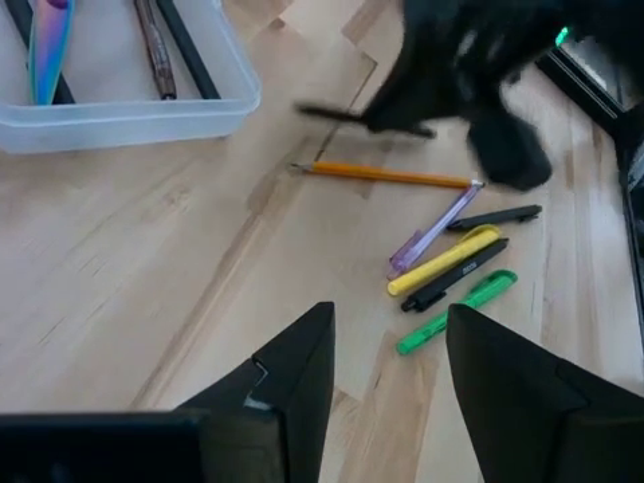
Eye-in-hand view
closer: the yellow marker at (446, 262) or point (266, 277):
Point (266, 277).
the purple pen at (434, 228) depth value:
31.7 centimeters.
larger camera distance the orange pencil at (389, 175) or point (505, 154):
The orange pencil at (389, 175).
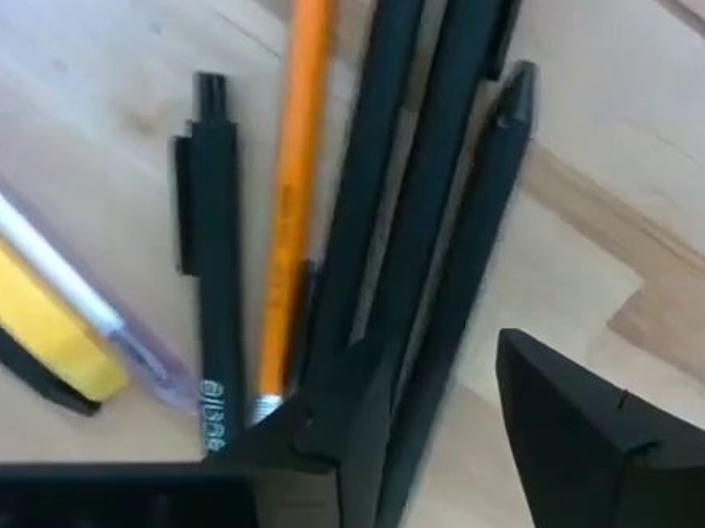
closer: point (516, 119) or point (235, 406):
Point (516, 119).
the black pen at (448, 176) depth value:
10.6 centimeters.
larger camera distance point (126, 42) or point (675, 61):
Point (126, 42).
